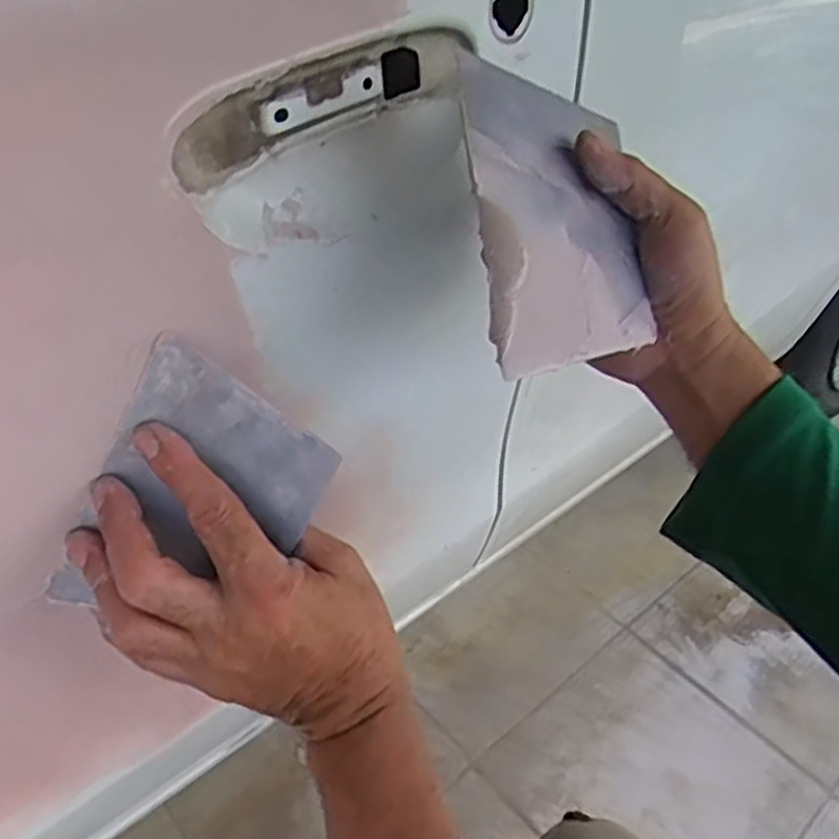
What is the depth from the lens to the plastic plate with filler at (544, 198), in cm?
35.5
